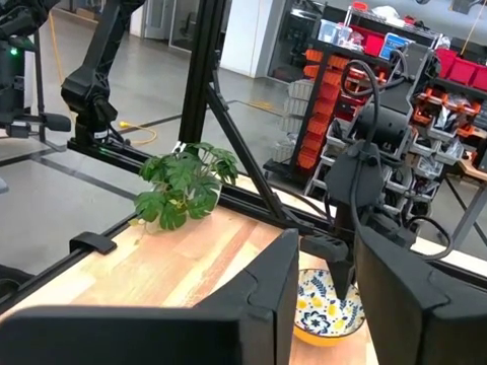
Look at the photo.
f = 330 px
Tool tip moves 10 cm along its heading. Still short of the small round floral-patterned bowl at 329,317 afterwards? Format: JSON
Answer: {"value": true}
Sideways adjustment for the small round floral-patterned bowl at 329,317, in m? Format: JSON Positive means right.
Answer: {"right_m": 0.040}
